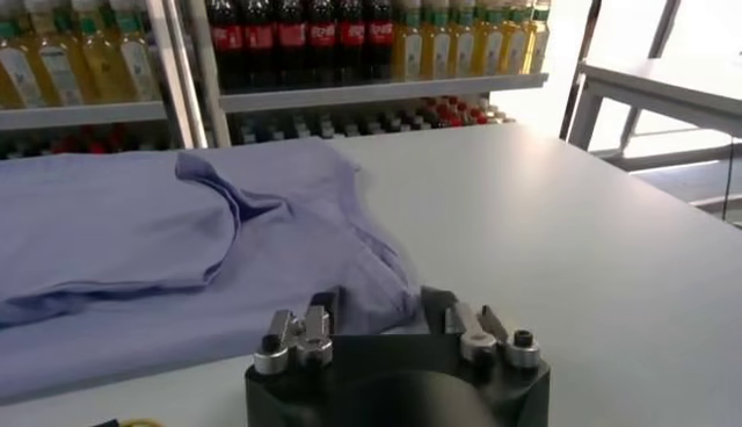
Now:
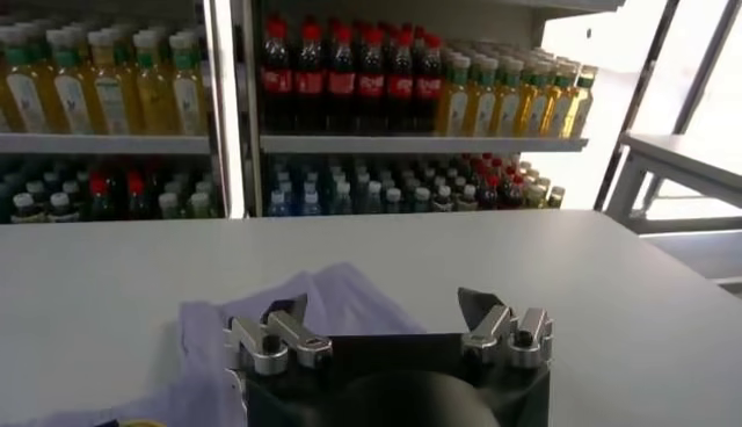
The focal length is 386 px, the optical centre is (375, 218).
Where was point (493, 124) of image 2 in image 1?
[451, 66]
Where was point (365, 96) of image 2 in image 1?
[318, 47]
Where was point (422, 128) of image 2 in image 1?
[380, 75]
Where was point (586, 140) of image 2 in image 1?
[546, 75]
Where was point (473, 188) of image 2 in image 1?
hidden
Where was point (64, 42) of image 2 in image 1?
[1, 12]
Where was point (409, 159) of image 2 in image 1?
[375, 111]
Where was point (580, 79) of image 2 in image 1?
[535, 12]
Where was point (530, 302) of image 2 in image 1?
[440, 198]
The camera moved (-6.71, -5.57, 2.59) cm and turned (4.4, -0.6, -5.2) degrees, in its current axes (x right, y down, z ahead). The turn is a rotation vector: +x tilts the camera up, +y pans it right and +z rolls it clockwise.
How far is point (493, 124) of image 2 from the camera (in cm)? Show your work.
Match in image 1: (451, 66)
Lens distortion: small
With the camera's turn undone = (451, 66) rotated by (-4.4, 0.6, 5.2) degrees = (465, 106)
Shift in x = 465 - 493 = -28 px
Pixels from centre = 465 - 375 = 90 px
Depth = (focal length * move right - pixels from centre * move ahead) / shift = (386 * (-6.71) - 90 * 2.59) / (-28) = (-2590.06 - 233.1) / (-28) = -2823.16 / (-28) = 100.8 cm
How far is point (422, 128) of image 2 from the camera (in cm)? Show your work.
Match in image 1: (380, 75)
Lens distortion: small
With the camera's turn undone = (380, 75) rotated by (-4.4, 0.6, 5.2) degrees = (395, 109)
Shift in x = 395 - 422 = -27 px
Pixels from centre = 395 - 375 = 20 px
Depth = (focal length * move right - pixels from centre * move ahead) / shift = (386 * (-6.71) - 20 * 2.59) / (-27) = (-2590.06 - 51.8) / (-27) = -2641.86 / (-27) = 97.8 cm
